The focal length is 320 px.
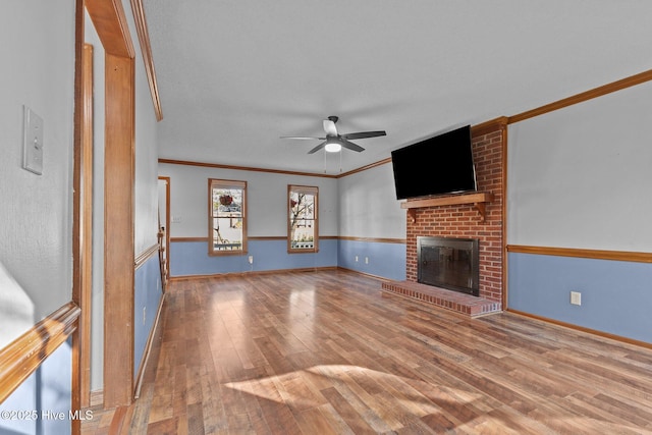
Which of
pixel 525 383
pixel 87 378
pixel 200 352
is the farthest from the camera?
pixel 200 352

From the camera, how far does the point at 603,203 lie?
9.80 ft

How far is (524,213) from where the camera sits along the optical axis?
12.0 feet

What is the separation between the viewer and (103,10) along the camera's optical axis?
1.49 meters

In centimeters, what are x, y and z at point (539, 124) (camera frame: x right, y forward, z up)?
(237, 350, 103)

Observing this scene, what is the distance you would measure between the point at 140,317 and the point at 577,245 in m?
3.98

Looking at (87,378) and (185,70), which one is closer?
(87,378)

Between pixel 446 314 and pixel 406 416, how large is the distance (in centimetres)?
217

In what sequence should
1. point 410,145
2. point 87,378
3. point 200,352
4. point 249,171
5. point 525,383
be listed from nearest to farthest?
point 87,378, point 525,383, point 200,352, point 410,145, point 249,171

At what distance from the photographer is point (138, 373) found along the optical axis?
2.10m

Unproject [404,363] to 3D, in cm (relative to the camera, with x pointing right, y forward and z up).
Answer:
(60, 241, -111)

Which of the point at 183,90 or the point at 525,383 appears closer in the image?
the point at 525,383

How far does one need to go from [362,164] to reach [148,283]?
4627mm

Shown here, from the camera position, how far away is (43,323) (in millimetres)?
740

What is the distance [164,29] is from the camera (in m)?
2.12

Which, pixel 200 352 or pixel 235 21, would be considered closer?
pixel 235 21

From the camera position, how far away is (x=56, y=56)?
82 cm

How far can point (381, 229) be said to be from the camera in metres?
6.13

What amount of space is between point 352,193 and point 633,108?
477 centimetres

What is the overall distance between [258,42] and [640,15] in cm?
247

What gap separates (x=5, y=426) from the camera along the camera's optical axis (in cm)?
58

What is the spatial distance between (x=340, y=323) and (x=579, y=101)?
10.8 ft

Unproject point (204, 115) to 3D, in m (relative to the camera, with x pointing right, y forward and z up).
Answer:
(-1.42, 3.68, 1.19)
